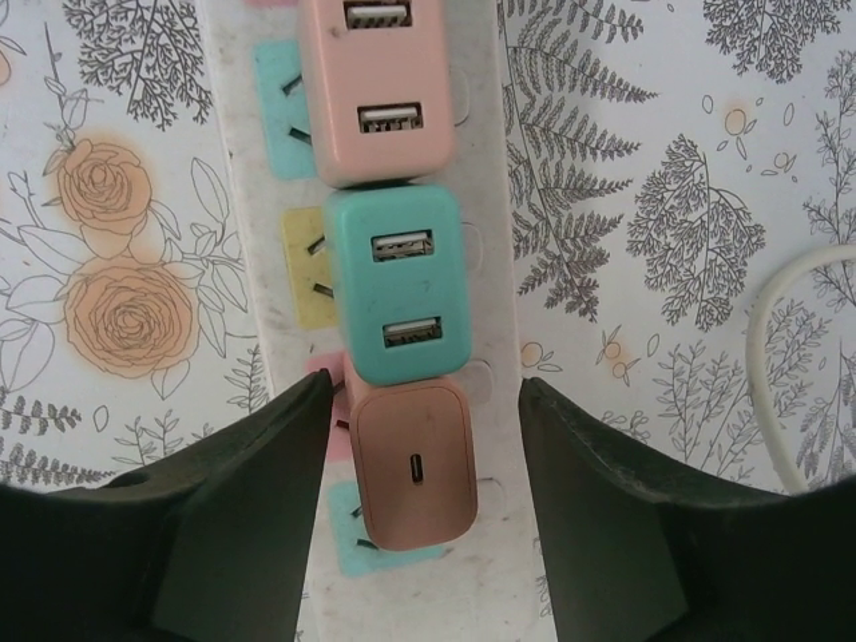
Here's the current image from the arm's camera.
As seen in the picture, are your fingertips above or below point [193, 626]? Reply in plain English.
The fingertips appear above point [193, 626] in the picture.
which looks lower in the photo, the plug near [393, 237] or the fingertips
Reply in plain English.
In the photo, the fingertips appear lower than the plug near [393, 237].
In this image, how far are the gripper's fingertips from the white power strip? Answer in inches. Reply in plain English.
The white power strip sits 3.3 inches from the gripper's fingertips.
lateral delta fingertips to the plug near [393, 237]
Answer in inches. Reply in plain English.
Measured sideways from the fingers, the position of the plug near [393, 237] is 0.2 inches to the left.
